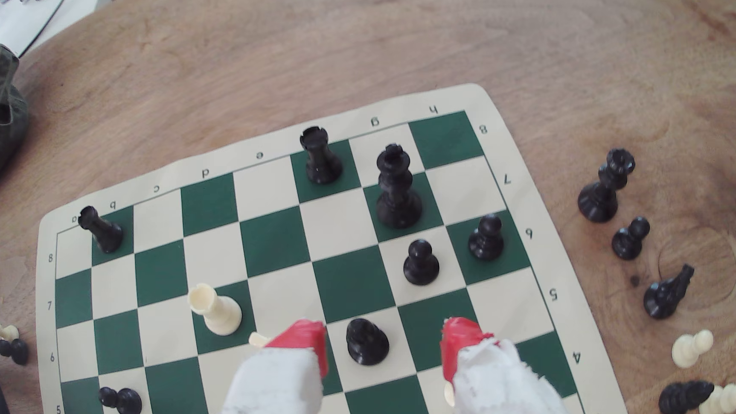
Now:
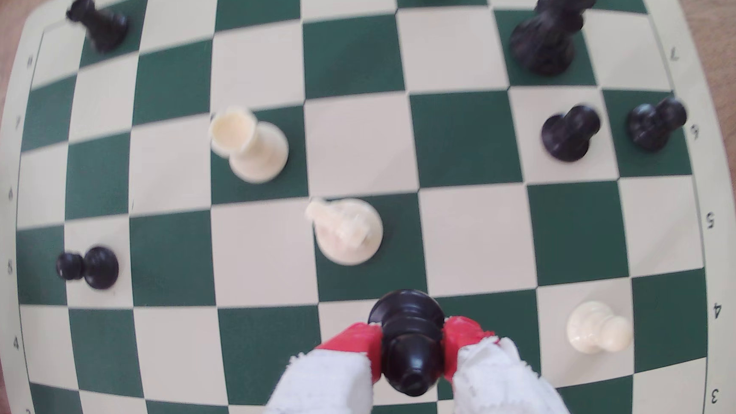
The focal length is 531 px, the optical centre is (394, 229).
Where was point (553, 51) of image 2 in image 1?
[404, 208]
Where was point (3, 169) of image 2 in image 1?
[43, 339]
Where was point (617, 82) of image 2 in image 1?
[458, 216]
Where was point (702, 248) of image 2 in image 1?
[550, 316]
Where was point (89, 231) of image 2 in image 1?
[117, 379]
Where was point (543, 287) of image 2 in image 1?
[421, 371]
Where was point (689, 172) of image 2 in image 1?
[527, 264]
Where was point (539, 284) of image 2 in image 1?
[418, 370]
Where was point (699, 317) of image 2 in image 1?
[561, 366]
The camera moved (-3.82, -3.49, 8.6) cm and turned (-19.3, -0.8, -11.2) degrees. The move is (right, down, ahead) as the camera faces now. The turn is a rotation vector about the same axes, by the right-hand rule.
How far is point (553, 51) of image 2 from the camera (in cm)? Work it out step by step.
Same point in image 1: (404, 208)
Lens distortion: too large to triangulate
Estimated depth ≈ 17.0 cm
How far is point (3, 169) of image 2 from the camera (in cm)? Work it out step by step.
Same point in image 1: (43, 339)
Lens distortion: too large to triangulate
Estimated depth ≈ 18.3 cm
